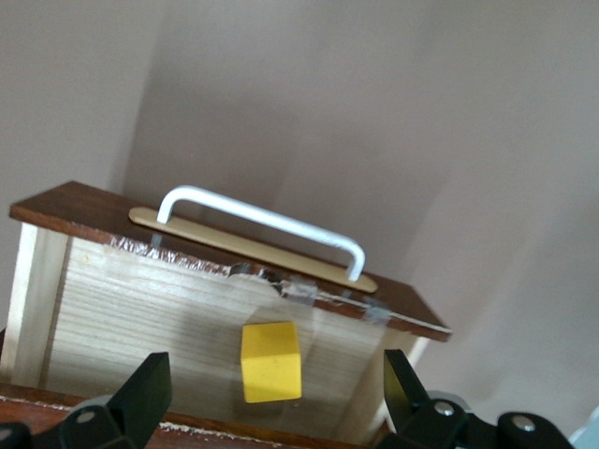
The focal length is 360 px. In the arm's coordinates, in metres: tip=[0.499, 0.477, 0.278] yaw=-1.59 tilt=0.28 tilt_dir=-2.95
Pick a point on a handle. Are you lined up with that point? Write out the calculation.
Handle: pixel (192, 194)
Spot straight below the gripper: (274, 187)
Error right in the picture ≈ -0.059 m
Error up in the picture ≈ 0.040 m
Picture right, in the arm's axes = (cos(yaw), sin(yaw)) = (cos(-1.59), sin(-1.59)) = (-0.019, -1.000)
Picture up, in the arm's axes = (-sin(yaw), cos(yaw)) = (1.000, -0.019)
Move = error right · picture right + error up · picture up = -0.059 · (-0.019, -1.000) + 0.040 · (1.000, -0.019) = (0.041, 0.058) m
Goal = tip + move = (0.499, 0.477) + (0.041, 0.058) = (0.540, 0.535) m
Distance to move = √(0.041² + 0.058²) = 0.071 m
Lined up (within 0.02 m)? 0.071 ≥ 0.02, so no
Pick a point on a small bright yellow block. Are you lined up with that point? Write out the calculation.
Small bright yellow block: pixel (271, 359)
Spot straight below the gripper: (274, 187)
Error right in the picture ≈ -0.007 m
Error up in the picture ≈ -0.097 m
Picture right, in the arm's axes = (cos(yaw), sin(yaw)) = (cos(-1.59), sin(-1.59)) = (-0.019, -1.000)
Picture up, in the arm's axes = (-sin(yaw), cos(yaw)) = (1.000, -0.019)
Move = error right · picture right + error up · picture up = -0.007 · (-0.019, -1.000) + (-0.097) · (1.000, -0.019) = (-0.097, 0.009) m
Goal = tip + move = (0.499, 0.477) + (-0.097, 0.009) = (0.402, 0.486) m
Distance to move = √((-0.097)² + 0.009²) = 0.097 m
Lined up (within 0.02 m)? 0.097 ≥ 0.02, so no
